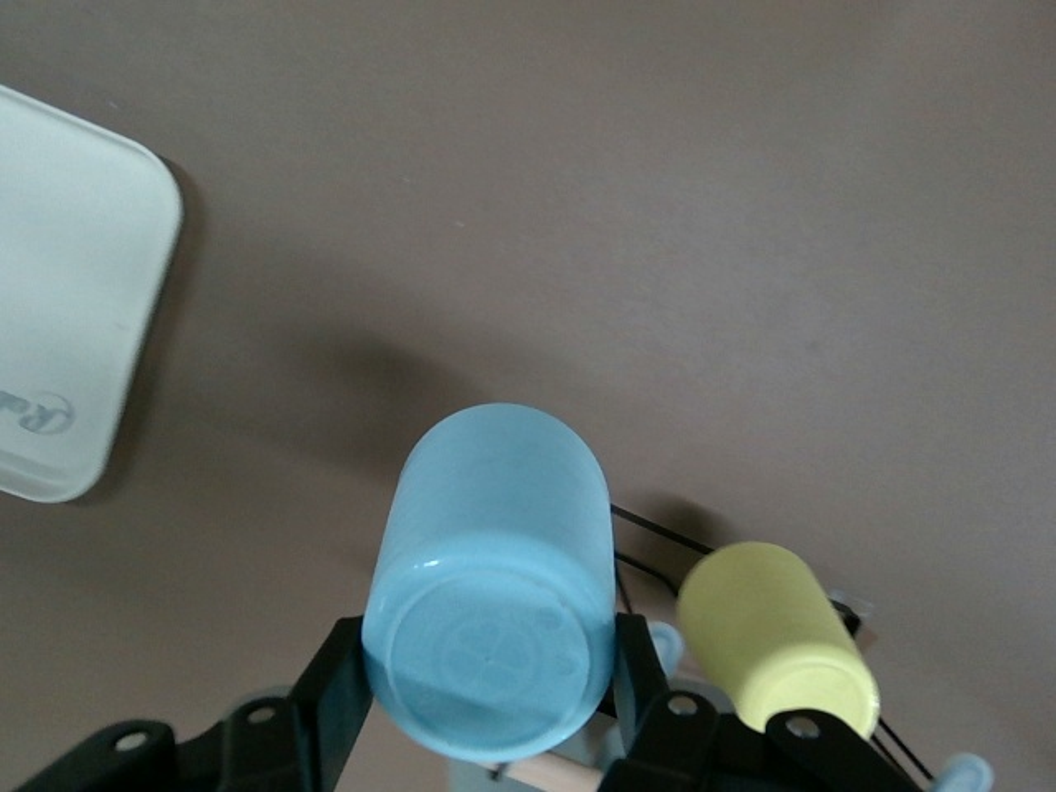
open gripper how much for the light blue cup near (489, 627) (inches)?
2.2 in.
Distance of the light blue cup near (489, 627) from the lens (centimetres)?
14.1 cm.
